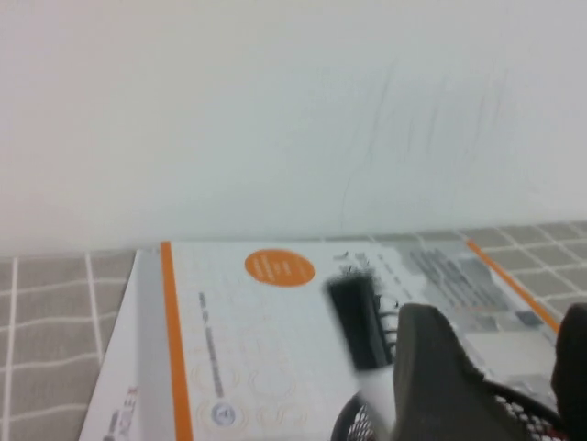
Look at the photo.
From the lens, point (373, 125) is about 47.0 cm away.
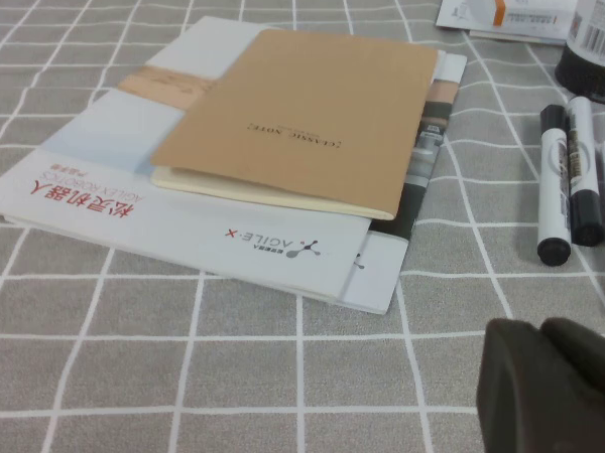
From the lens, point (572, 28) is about 45.0 cm away.
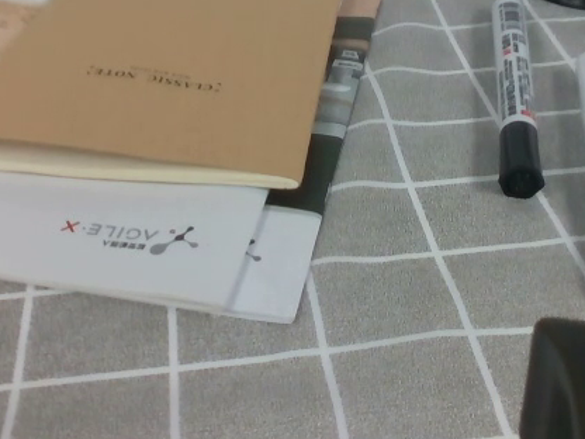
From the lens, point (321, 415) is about 26.1 cm away.
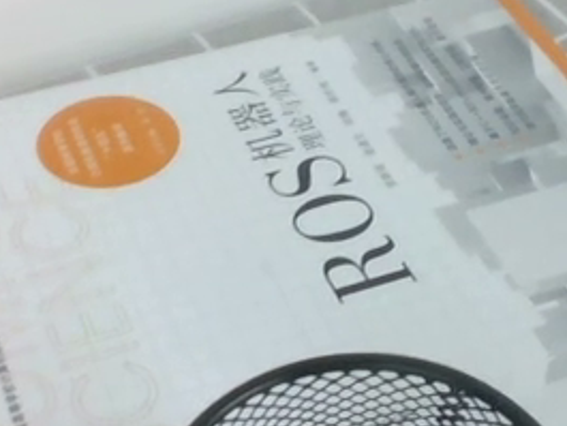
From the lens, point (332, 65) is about 51.8 cm away.
